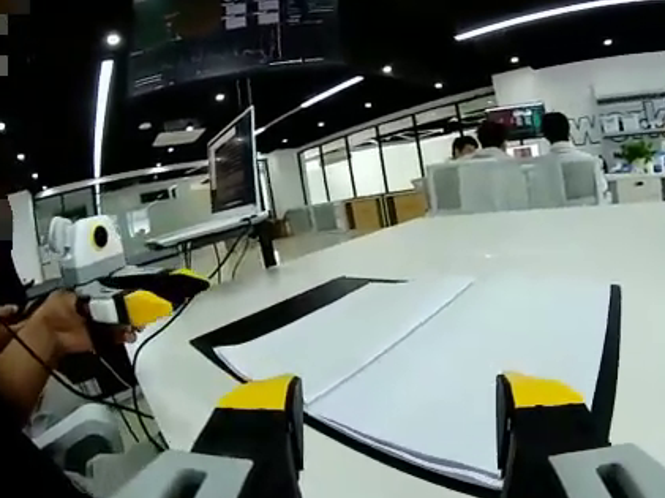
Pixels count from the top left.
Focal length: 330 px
1. Now determine: pixel 626,236 or pixel 398,174, which is farther from the camera?
pixel 398,174
2. Quick one: depth of pixel 662,296?
0.22 m
3. What's the range from the camera to pixel 275,67?
0.77 m
4. What distance separates pixel 484,203 from the camera?
1.29 m
5. Which of these is closer to the viewer: pixel 534,154 or pixel 449,176?
pixel 449,176
